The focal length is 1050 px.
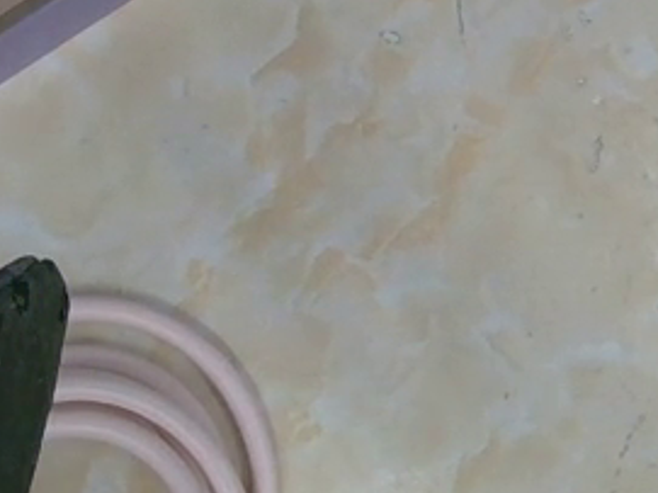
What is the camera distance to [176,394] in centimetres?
28.7

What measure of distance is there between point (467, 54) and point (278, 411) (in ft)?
0.377

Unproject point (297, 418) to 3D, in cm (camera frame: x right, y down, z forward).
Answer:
(-0.8, 4.7, 29.4)

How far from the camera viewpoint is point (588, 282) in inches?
11.83

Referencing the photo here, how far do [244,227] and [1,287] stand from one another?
164 millimetres

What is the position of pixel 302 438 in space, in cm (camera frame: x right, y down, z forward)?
(-0.7, 5.2, 29.4)

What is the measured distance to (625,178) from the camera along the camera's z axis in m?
0.303

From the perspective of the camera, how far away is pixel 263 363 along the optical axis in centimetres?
29.4

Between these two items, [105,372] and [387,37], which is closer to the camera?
[105,372]

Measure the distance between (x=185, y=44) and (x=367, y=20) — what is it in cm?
5.3

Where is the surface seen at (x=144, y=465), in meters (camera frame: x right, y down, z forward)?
(-0.049, 0.058, 0.290)

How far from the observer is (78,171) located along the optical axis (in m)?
0.294

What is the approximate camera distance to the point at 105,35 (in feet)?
0.974

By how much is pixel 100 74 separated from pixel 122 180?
3.1 cm

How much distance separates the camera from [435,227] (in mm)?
299

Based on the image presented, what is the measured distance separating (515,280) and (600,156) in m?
0.044

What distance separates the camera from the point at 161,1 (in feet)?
0.979

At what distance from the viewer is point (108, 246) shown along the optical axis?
0.294 meters
